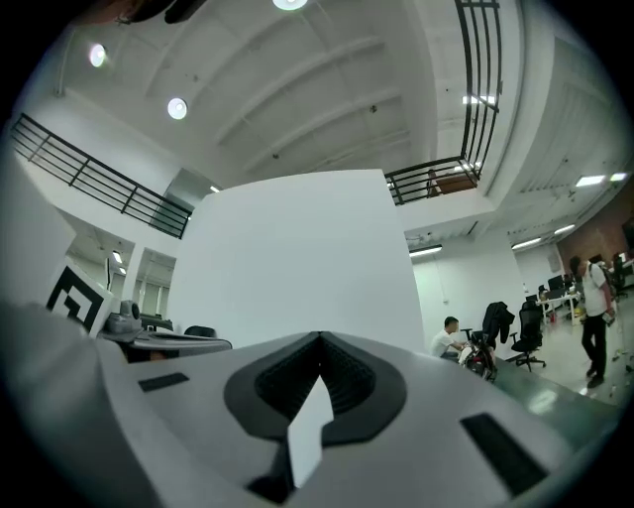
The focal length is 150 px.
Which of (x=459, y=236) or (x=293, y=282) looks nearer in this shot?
(x=293, y=282)

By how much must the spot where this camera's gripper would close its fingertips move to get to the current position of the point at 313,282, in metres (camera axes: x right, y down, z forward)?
(-0.033, 0.069, 0.624)

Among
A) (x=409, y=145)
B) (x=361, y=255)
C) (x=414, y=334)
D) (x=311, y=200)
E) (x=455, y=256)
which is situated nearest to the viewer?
(x=414, y=334)

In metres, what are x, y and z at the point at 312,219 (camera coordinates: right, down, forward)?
(-0.054, -0.227, 0.876)

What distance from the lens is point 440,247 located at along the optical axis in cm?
228.3

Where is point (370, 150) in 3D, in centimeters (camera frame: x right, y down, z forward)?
(162.7, -354.1, 417.4)

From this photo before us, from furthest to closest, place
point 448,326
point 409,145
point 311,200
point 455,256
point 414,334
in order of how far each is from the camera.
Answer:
1. point 409,145
2. point 455,256
3. point 448,326
4. point 311,200
5. point 414,334

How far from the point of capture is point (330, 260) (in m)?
0.732

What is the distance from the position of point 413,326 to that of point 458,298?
309.3 centimetres

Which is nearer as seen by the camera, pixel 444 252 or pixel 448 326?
pixel 448 326

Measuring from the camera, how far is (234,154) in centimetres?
394.0

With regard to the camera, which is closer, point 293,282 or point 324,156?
point 293,282

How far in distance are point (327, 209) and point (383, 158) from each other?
5.240 metres

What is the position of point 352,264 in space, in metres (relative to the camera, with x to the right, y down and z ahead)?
(0.141, 0.031, 0.678)

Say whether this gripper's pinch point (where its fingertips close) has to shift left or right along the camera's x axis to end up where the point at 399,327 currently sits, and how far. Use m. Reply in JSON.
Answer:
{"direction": "right", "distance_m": 0.309}

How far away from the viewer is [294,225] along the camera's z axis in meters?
0.927

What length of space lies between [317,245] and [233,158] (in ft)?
18.101

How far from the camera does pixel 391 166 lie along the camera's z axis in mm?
4707

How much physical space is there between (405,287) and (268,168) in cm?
574.0

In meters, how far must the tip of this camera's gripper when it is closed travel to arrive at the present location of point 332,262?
0.622

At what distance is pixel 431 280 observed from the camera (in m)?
2.744

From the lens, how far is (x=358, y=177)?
0.844m

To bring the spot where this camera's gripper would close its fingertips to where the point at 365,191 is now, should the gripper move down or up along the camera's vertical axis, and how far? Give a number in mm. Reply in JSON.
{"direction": "up", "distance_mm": 423}

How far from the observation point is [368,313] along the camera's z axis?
0.579 m

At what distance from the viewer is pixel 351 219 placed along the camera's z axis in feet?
2.497

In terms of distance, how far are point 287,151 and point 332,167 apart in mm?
1635

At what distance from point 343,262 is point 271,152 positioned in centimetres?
496.2
